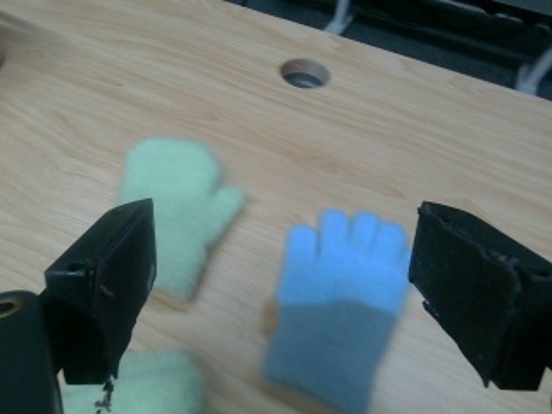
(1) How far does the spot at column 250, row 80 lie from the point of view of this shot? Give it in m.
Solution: 0.358
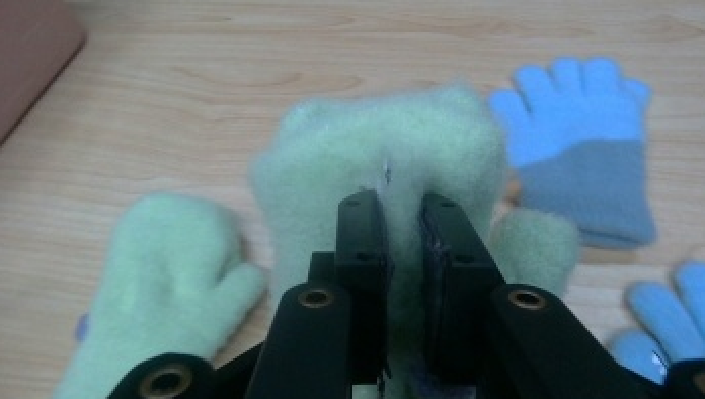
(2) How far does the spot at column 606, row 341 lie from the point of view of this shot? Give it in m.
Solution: 0.188
